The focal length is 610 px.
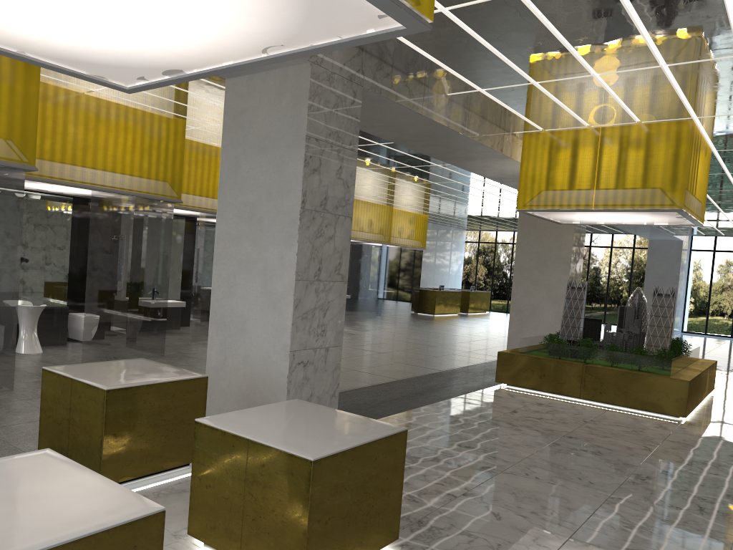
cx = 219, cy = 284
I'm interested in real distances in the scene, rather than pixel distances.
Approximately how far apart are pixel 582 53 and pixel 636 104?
10.7ft

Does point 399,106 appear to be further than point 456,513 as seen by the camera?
Yes

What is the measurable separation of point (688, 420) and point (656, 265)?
92.9 feet

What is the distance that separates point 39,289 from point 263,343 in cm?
806

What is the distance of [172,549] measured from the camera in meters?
5.41

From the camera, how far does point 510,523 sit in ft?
21.4

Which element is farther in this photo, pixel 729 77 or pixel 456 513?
pixel 729 77

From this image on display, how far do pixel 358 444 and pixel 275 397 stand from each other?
146 inches

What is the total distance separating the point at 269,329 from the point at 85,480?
5.26 meters

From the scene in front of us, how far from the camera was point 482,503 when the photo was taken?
7.02 metres

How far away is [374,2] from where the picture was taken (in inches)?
137

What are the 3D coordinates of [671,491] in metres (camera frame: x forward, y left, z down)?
(7.92, -5.87, 2.69)

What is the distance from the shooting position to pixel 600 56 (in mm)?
8842

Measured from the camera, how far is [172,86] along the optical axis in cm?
1215

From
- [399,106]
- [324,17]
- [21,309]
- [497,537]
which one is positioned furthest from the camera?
[21,309]

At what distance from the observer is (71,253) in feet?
54.1

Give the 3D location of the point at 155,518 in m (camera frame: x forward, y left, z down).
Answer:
(3.47, 0.36, 1.33)

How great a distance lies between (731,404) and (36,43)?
56.8ft

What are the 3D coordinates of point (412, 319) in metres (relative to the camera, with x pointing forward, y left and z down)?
(32.26, -10.27, 1.87)

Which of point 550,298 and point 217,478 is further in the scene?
point 550,298

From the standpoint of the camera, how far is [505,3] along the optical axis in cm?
737

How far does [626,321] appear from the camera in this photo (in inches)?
619

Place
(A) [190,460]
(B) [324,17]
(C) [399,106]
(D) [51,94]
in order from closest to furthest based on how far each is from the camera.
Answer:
(B) [324,17] → (A) [190,460] → (C) [399,106] → (D) [51,94]
